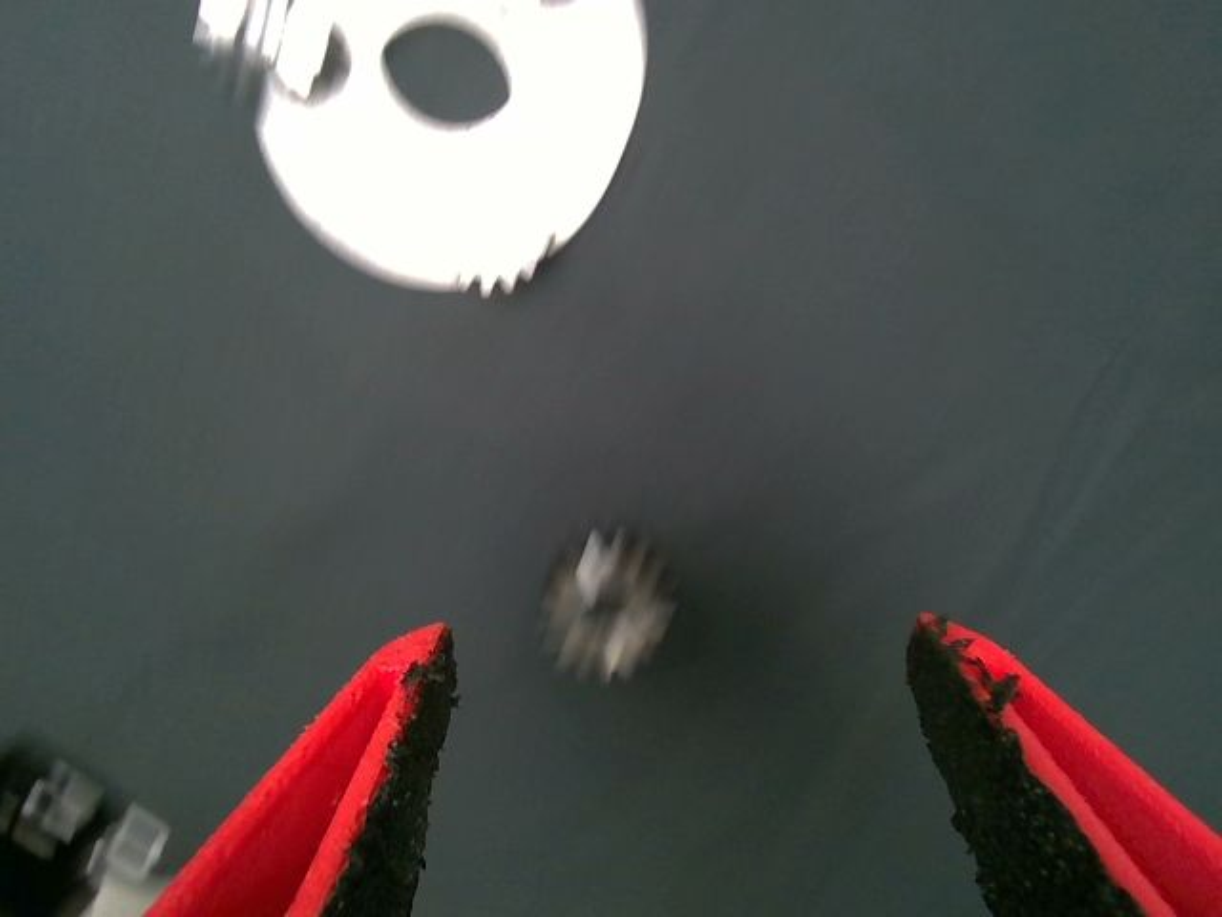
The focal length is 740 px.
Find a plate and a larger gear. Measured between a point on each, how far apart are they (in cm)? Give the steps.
Plate: pixel (442, 191), depth ≈ 26.9 cm
Larger gear: pixel (610, 604), depth ≈ 29.4 cm
Difference in the image plane ≈ 16.8 cm
Depth difference = 29.4 − 26.9 = 2.5 cm
Total distance = √(difference in the image plane² + depth difference²) = √(16.8² + 2.5²) = 17.0 cm
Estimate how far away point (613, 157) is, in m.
0.273
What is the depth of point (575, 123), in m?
0.269
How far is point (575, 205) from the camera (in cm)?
27.3
